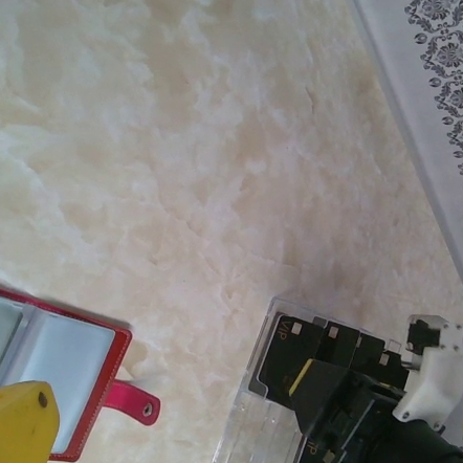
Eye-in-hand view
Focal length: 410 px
| the red card holder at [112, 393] lateral position vs fingertips (centimeters; use signs: + is right) | -11.7 |
| fingertips to the red card holder along approach axis (centimeters) | 17.3 |
